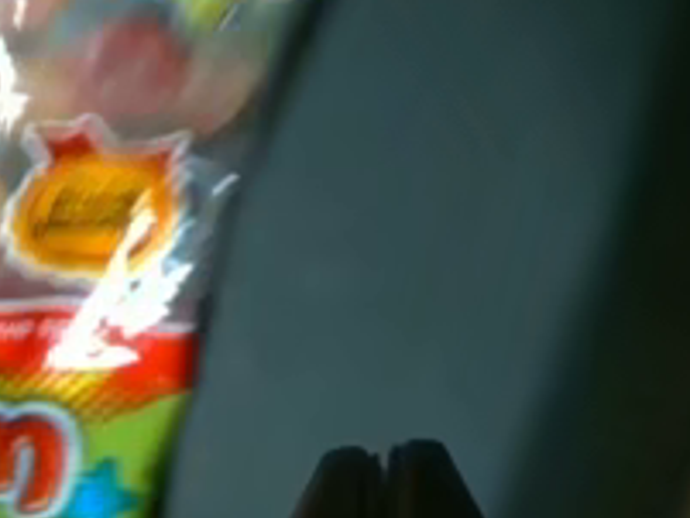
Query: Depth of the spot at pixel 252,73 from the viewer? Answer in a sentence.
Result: The distance from the camera to the spot at pixel 252,73 is 0.152 m.
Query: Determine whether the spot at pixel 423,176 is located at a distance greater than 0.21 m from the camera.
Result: nope
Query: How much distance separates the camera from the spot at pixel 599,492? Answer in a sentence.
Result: Measured from the camera, the spot at pixel 599,492 is 0.173 m away.
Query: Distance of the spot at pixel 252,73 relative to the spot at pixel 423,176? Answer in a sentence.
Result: The direct distance between the spot at pixel 423,176 and the spot at pixel 252,73 works out to 0.029 m.
